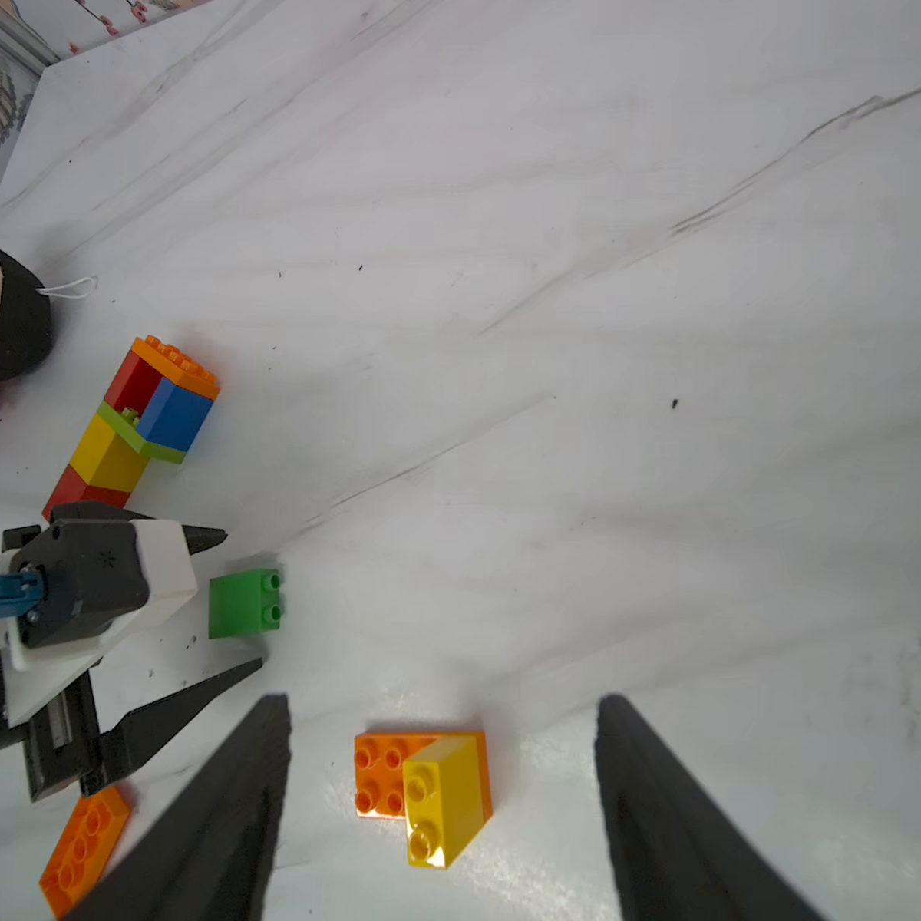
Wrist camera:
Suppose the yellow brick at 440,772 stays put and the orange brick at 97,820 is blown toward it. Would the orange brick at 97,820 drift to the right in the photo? Yes
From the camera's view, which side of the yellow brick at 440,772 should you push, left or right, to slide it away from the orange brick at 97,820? Left
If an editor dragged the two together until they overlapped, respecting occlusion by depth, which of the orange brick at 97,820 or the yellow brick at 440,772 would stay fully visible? The yellow brick
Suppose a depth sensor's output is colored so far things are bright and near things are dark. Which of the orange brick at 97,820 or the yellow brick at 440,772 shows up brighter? The orange brick
